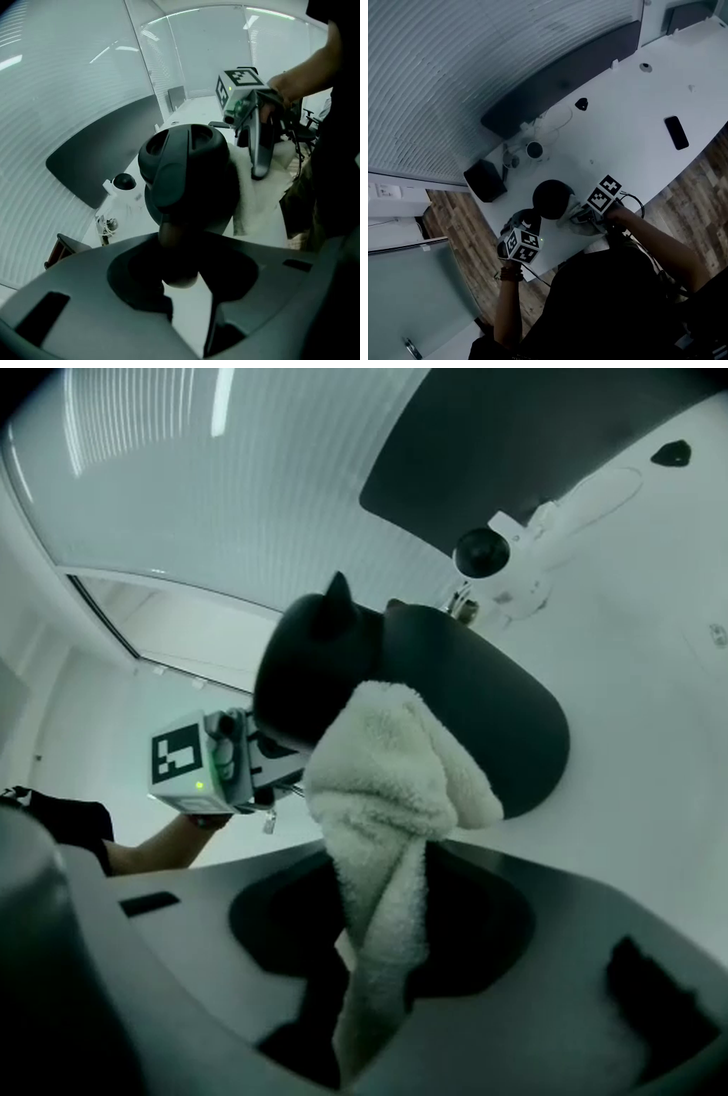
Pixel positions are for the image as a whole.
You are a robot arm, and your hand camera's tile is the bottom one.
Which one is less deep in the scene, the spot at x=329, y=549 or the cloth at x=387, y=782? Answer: the cloth at x=387, y=782
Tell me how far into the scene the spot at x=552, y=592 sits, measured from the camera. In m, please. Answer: 0.169m
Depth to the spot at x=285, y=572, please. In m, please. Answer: 0.469m
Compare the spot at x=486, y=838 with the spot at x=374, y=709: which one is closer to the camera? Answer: the spot at x=374, y=709
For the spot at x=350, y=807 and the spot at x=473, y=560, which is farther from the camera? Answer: the spot at x=473, y=560
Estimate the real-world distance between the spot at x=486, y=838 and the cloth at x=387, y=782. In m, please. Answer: 0.180m
